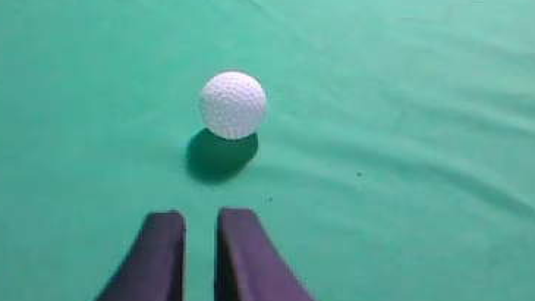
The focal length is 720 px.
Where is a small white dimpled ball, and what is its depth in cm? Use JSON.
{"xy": [235, 96], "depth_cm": 40.7}
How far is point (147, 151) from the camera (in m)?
0.426
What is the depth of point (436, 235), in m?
0.363
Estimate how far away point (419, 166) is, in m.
0.402
